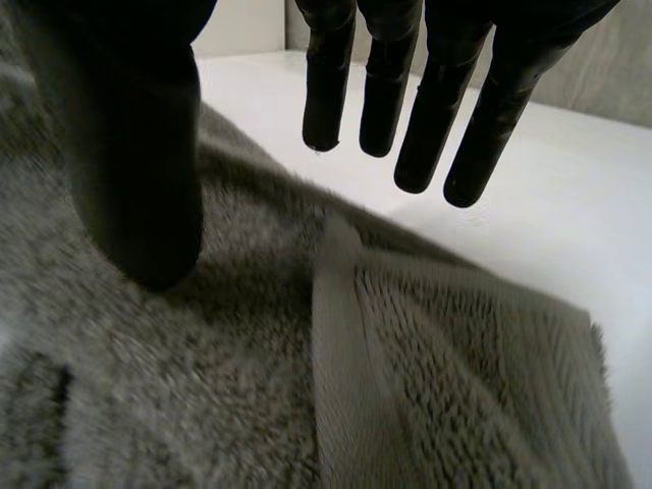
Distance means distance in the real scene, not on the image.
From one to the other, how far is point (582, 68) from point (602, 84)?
1.18 inches

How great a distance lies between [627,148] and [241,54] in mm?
656

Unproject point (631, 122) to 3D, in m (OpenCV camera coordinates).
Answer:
(0.361, -0.138, 0.464)

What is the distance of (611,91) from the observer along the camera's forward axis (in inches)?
18.38

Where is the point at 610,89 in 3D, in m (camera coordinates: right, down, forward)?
(0.339, -0.179, 0.467)

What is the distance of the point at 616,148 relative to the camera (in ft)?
1.328

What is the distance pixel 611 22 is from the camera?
44.6 centimetres

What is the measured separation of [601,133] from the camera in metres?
0.437

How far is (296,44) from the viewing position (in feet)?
2.693

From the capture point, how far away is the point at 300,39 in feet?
2.663

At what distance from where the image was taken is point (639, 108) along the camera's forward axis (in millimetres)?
454

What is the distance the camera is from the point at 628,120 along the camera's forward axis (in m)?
0.465

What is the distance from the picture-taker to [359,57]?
0.719m

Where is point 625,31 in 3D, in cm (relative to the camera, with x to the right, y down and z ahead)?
(33.5, -23.3, 44.0)
